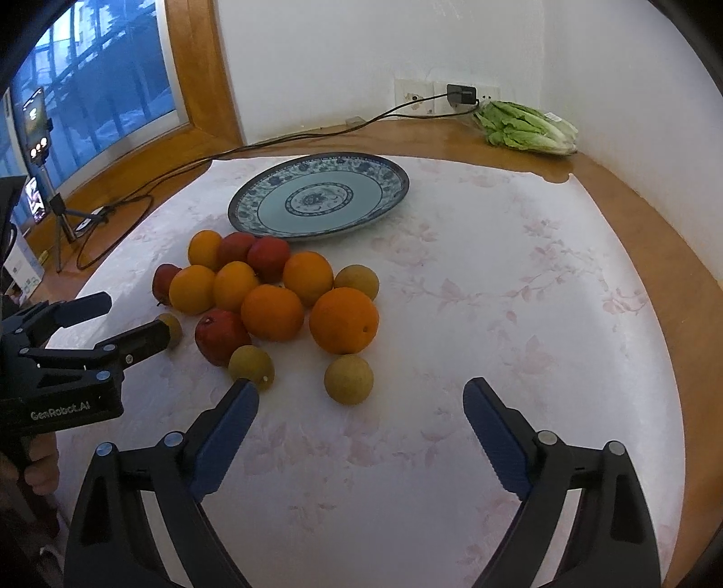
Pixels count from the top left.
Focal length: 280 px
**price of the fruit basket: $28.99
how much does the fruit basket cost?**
the fruit basket costs $28.99.

**Given 10 centimetres, is the tablecloth at x=519, y=316 nearer the camera than that? Answer yes or no.**
No

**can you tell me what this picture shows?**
a gripper camera's view of a table by a window, with a bunch of round fruit, a patterned plate and some leafy greens on it.

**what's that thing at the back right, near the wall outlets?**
it's a head of pale green leafy vegetable, like lettuce or cabbage.

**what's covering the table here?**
It's covered with a white cloth that has a faint pink floral pattern.

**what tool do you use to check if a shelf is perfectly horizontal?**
a spirit level

